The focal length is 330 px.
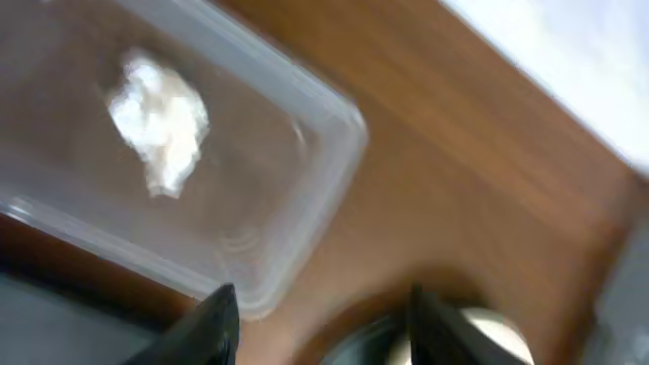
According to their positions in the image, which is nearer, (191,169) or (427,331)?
(427,331)

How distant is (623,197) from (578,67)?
232mm

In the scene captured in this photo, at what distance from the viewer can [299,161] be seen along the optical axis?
0.358 m

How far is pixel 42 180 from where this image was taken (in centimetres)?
29.5

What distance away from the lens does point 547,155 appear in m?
0.455

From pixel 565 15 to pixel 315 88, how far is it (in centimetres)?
32.0

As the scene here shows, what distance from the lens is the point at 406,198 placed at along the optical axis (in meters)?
0.398

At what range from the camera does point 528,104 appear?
440 millimetres

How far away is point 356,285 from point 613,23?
0.458m

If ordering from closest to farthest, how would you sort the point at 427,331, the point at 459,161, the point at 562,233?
the point at 427,331 → the point at 459,161 → the point at 562,233

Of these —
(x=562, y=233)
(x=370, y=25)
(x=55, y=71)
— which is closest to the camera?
(x=55, y=71)

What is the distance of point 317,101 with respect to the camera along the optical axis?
1.182ft

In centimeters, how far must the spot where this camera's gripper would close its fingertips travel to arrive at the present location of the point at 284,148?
27.1

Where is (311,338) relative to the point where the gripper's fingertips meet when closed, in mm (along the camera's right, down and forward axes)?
(-15, 143, 280)

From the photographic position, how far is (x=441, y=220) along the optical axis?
41.4 centimetres

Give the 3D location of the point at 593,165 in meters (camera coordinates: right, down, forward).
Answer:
(0.395, -0.026, 0.479)

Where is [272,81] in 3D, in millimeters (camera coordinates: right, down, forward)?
(-56, -107, 345)

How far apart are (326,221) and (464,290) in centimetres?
21.6

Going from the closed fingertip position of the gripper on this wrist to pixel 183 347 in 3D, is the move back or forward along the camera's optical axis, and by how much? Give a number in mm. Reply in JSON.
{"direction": "back", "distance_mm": 35}

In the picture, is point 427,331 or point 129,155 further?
point 129,155

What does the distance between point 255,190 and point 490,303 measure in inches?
13.83

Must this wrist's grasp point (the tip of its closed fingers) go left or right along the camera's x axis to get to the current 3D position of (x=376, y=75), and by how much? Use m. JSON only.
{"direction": "right", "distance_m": 0.060}

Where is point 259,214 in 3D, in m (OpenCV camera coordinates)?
(-0.070, 0.033, 0.349)

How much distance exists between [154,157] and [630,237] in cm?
66.8

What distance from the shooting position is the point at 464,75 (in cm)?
41.0

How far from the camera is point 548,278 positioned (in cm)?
47.1
